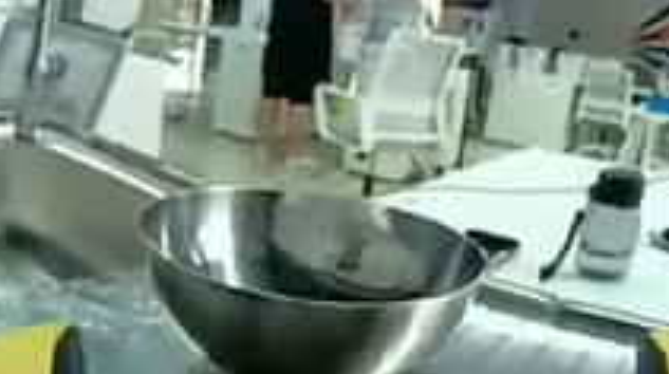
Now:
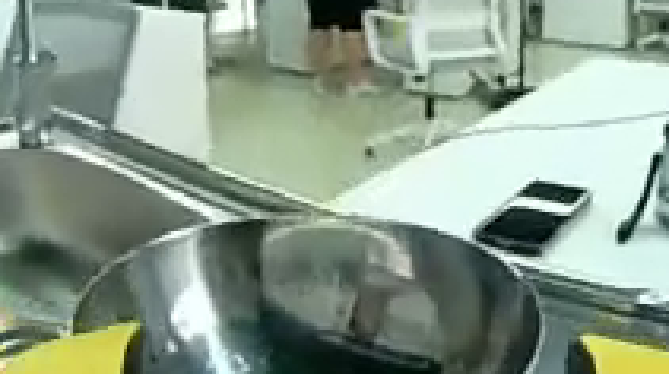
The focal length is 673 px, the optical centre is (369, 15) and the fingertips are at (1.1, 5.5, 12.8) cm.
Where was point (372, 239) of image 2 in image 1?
[363, 208]
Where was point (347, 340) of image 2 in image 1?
[332, 278]
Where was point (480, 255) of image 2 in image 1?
[443, 231]
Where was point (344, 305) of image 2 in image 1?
[333, 253]
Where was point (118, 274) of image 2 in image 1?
[150, 212]
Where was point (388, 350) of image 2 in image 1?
[365, 286]
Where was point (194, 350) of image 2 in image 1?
[213, 268]
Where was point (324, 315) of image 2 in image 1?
[318, 258]
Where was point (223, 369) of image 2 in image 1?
[235, 282]
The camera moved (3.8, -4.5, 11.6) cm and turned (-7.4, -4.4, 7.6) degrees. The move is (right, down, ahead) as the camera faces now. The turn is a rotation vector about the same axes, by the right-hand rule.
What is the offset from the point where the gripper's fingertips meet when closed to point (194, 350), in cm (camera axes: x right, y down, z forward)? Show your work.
Same point in image 1: (213, 268)
Lens distortion: too large to triangulate
Estimated depth ≈ 29.1 cm
Right of the camera ≈ -8.5 cm
Down from the camera ≈ 16.4 cm
From the fingertips = (right, down, depth) - fingertips = (-8.5, 16.4, 29.1) - (1.1, 5.5, 12.8) = (-9.6, 10.9, 16.3) cm
If I closed now, would that point be between the fingertips? no
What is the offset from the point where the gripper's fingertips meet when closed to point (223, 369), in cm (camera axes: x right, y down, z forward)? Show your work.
Same point in image 1: (235, 282)
Lens distortion: too large to triangulate
Estimated depth ≈ 29.2 cm
Right of the camera ≈ -7.2 cm
Down from the camera ≈ 17.4 cm
From the fingertips = (right, down, depth) - fingertips = (-7.2, 17.4, 29.2) - (1.1, 5.5, 12.8) = (-8.3, 11.9, 16.4) cm
If I closed now, would that point be between the fingertips? no
